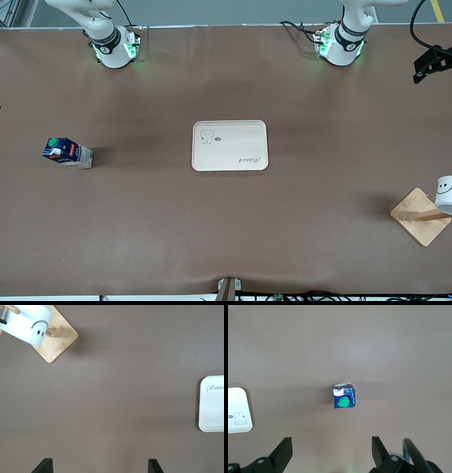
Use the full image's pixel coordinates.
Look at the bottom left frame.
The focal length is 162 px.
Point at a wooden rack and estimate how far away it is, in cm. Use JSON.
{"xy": [57, 340], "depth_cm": 60.5}
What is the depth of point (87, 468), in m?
0.703
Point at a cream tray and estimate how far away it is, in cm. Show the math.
Pixel: (222, 405)
Opposite edges: (220, 375), (220, 431)
Apparent span = 431 - 375 = 56 px
Real span: about 22.0 cm
Distance from the camera = focal length * real span / apparent span = 162 * 22.0 / 56 = 63.6 cm
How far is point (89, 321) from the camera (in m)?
0.598
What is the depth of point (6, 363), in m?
0.638
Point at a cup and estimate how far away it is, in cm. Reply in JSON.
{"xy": [28, 323], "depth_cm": 33.8}
